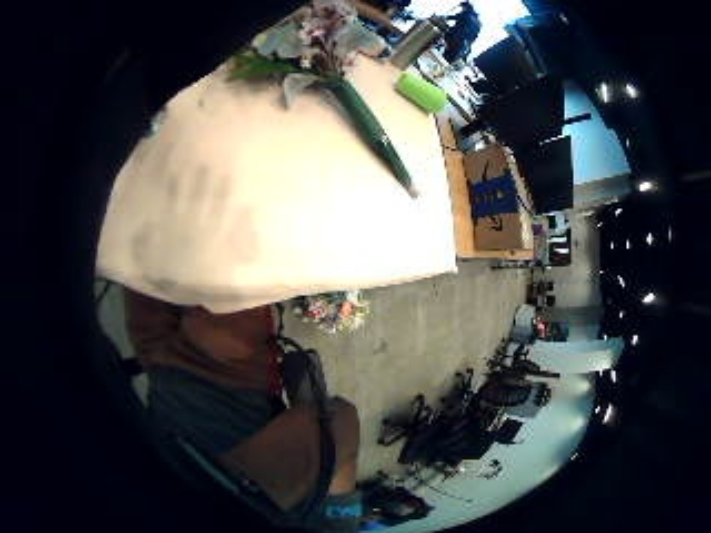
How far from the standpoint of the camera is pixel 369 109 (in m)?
0.25

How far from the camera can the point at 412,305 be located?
1392 millimetres

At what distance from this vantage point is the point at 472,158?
1.652ft

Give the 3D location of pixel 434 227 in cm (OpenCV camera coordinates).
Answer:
(16.4, -3.3, 35.5)

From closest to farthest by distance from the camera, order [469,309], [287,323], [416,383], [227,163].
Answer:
1. [227,163]
2. [287,323]
3. [416,383]
4. [469,309]

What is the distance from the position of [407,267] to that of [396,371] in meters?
1.50

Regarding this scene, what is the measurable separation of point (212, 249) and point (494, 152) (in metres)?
0.74

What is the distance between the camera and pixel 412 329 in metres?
1.39

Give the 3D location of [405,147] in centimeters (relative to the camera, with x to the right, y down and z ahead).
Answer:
(9.8, -20.2, 32.8)

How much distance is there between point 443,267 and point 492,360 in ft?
10.84

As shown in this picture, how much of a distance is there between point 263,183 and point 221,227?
79 millimetres

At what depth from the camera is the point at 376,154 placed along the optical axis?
29.2cm

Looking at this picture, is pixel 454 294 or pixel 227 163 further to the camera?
pixel 454 294

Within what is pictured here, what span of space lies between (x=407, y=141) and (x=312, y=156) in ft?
0.73

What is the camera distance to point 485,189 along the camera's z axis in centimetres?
47.2

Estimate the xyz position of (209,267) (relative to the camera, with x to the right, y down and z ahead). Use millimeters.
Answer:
(-180, 30, 164)

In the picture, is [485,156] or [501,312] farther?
[501,312]

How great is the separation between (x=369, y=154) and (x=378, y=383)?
1647 millimetres

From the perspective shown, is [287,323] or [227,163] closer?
[227,163]

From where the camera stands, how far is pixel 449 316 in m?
1.65

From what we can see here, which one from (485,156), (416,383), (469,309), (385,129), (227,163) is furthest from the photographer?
(469,309)

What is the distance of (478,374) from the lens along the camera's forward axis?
2119mm

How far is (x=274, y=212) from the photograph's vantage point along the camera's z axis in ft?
0.68
